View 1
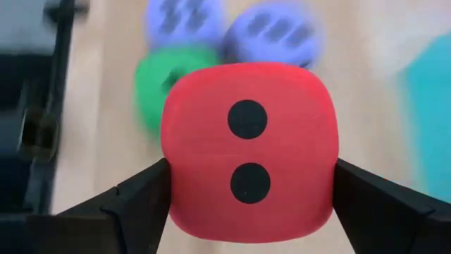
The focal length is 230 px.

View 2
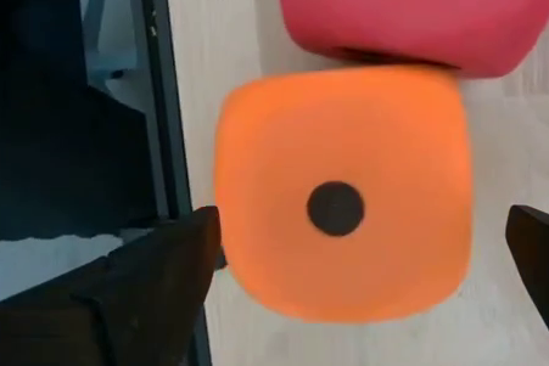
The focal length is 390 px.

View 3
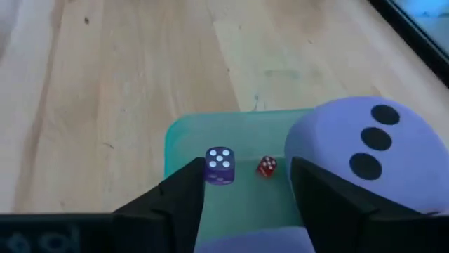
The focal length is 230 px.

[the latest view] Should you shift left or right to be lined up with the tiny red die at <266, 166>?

right

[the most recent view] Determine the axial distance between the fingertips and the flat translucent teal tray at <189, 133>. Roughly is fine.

10 cm

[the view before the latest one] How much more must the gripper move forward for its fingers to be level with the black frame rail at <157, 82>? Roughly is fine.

9 cm

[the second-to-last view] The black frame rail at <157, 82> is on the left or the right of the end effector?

left

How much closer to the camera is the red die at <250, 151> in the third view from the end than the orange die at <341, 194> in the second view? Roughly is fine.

2 cm

